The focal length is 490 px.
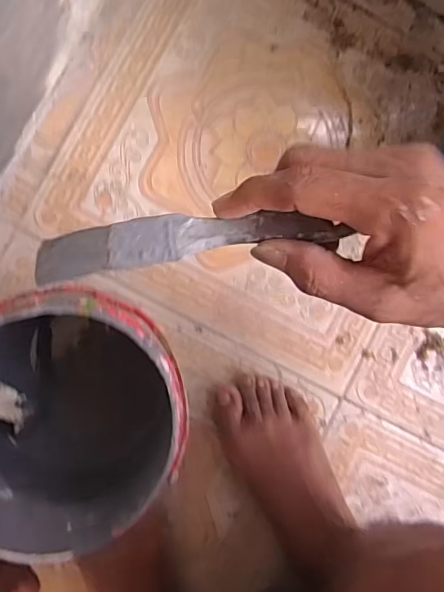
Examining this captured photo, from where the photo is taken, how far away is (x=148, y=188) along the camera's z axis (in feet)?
1.72

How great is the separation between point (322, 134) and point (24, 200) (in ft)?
1.09

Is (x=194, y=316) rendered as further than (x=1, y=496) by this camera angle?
Yes

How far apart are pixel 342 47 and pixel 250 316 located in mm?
319

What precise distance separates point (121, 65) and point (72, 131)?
0.301 feet

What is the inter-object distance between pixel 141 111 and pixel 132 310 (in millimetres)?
235

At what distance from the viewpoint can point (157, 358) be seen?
0.35 m

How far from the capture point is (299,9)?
529 millimetres

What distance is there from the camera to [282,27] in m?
0.53

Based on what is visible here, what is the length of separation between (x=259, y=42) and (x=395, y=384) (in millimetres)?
409

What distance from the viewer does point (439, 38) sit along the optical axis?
54.9cm

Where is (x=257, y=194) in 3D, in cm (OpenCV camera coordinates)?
(1.5, -4.7, 21.9)

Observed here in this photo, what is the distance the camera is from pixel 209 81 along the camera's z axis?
0.53m

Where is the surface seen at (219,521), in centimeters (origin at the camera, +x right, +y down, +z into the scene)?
(-0.6, 23.5, 55.9)

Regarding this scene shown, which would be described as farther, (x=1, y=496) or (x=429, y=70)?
(x=429, y=70)

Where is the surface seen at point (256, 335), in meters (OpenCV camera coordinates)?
(0.035, 0.038, 0.551)

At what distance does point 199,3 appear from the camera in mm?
517

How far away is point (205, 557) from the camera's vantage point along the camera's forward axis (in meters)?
0.56

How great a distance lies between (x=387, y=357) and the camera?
0.57m

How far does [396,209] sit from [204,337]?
1.208 feet
